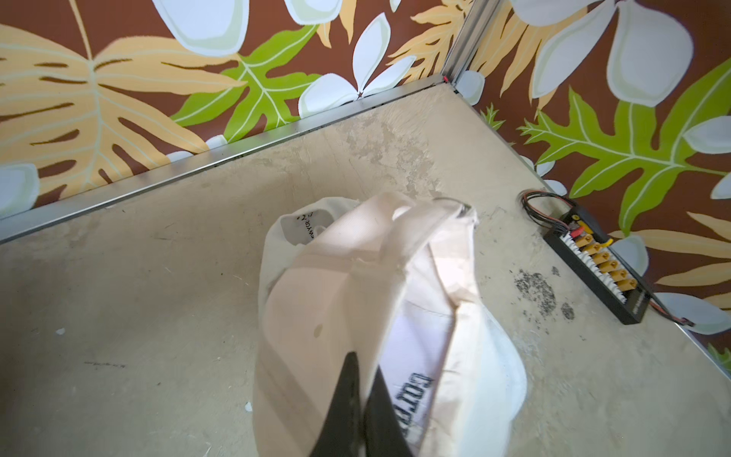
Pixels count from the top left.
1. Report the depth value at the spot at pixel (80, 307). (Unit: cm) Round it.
~22 cm
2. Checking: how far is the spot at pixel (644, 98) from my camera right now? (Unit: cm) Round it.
~34 cm
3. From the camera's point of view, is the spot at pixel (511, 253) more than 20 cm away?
yep
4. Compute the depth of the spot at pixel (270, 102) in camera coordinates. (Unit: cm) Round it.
~34 cm
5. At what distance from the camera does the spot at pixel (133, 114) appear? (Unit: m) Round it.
~0.26 m
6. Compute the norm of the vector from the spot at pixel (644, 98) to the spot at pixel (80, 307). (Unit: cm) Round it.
~67 cm
